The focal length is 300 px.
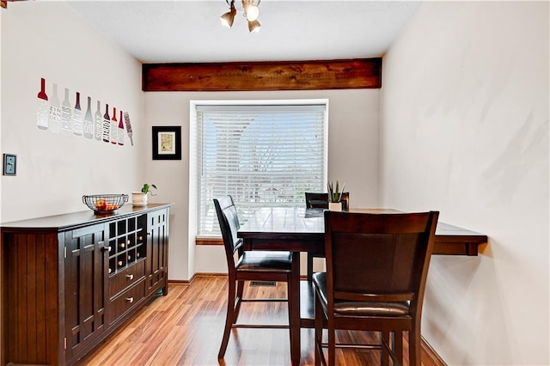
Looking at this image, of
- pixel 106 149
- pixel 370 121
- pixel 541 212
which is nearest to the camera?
pixel 541 212

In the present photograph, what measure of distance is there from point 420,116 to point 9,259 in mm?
2882

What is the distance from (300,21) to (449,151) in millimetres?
1647

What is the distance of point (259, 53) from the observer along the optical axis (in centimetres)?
328

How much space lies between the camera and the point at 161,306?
2912 mm

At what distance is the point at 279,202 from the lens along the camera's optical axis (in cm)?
379

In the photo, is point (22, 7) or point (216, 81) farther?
point (216, 81)

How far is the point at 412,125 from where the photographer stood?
2506 mm

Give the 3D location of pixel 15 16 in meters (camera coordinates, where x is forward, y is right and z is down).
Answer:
(1.90, -1.63, -1.05)

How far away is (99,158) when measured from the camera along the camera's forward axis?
9.06ft

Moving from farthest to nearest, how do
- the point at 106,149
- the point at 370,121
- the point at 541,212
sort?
the point at 370,121
the point at 106,149
the point at 541,212

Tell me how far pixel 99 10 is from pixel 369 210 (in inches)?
116

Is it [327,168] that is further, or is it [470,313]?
[327,168]

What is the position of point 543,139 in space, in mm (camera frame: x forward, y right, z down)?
(1202, 1069, -173)

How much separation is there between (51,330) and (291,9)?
272 centimetres

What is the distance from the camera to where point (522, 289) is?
131 centimetres

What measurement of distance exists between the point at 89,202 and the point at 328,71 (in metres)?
2.76

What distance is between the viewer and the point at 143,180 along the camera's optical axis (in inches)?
143

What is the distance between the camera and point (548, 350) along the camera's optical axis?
118 cm

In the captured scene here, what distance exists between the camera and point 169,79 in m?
3.60

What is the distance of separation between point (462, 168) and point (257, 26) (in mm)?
1577

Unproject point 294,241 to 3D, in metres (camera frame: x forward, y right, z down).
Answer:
(1.64, 0.11, 0.32)
